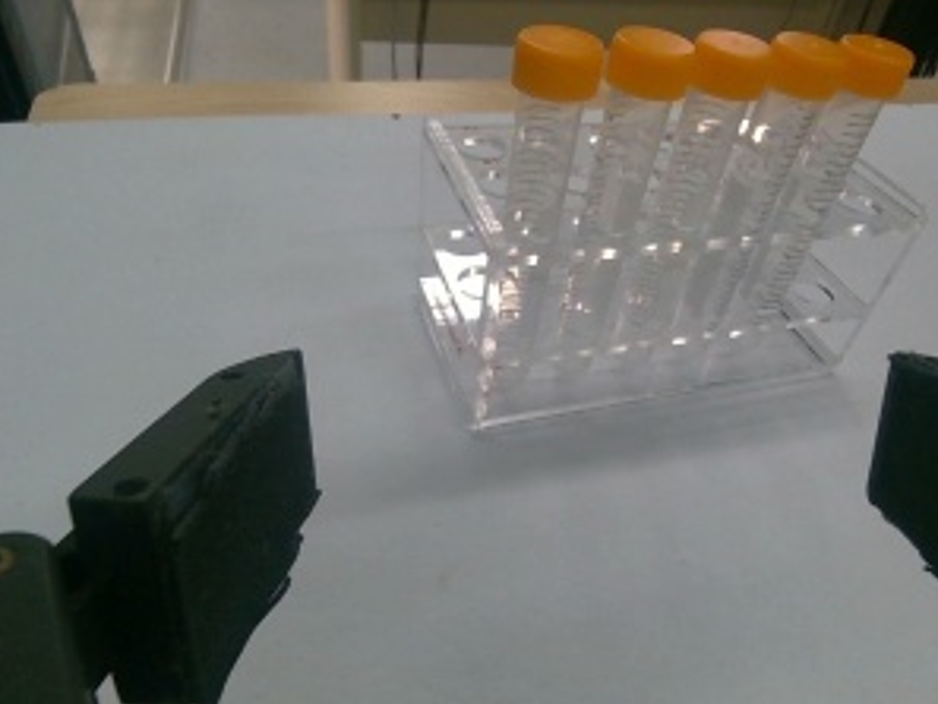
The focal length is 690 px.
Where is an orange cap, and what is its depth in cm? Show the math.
Location: (560, 52)
Endpoints: (516, 63), (601, 63)
Size in pixels = 601 - 516 = 85 px
Real size ≈ 2.0 cm
Distance from the camera = focal length * real size / size in pixels = 690 * 2.0 / 85 = 16.2 cm
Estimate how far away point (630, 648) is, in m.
0.181
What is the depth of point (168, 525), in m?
0.063
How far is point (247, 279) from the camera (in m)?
0.273
